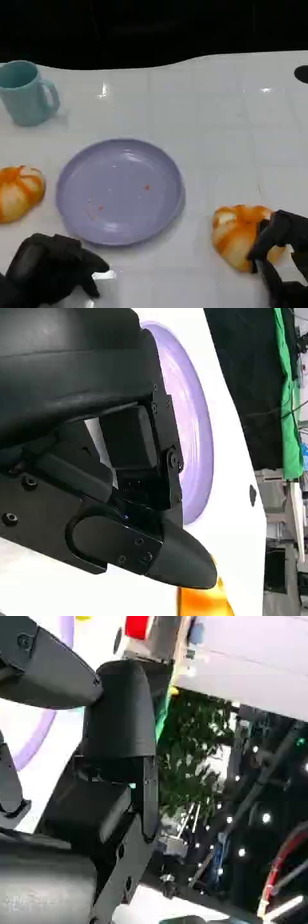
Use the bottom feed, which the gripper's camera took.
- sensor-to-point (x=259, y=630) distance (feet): 7.9
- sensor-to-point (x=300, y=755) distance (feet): 17.7
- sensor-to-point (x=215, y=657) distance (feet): 8.4
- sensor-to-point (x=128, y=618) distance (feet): 2.8
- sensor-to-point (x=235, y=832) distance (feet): 18.8
